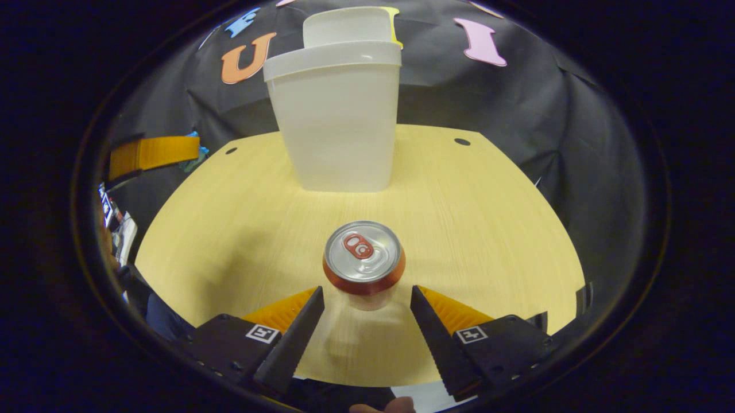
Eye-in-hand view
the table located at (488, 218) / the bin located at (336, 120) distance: 29.7 cm
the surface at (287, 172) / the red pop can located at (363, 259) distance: 35.0 cm
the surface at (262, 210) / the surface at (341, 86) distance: 27.0 cm
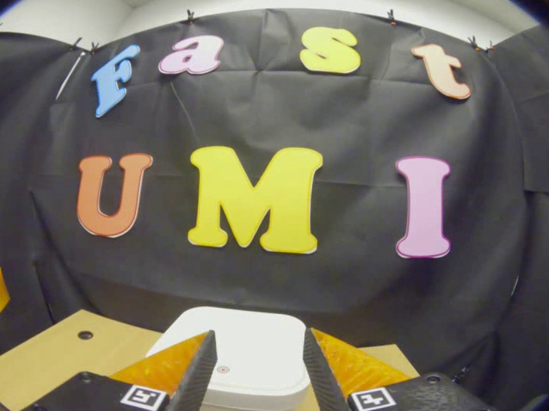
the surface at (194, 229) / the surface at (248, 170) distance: 22.5 cm
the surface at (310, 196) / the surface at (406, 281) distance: 36.6 cm
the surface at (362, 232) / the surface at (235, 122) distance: 46.8 cm
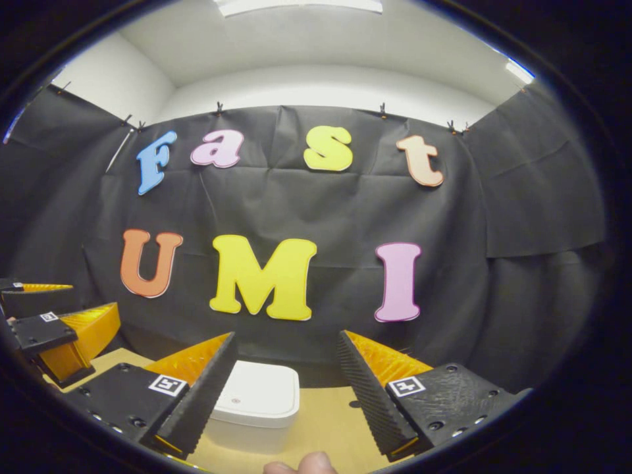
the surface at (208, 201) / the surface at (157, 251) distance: 29.8 cm
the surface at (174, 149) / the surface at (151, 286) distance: 70.0 cm
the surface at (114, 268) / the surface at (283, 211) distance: 78.4 cm
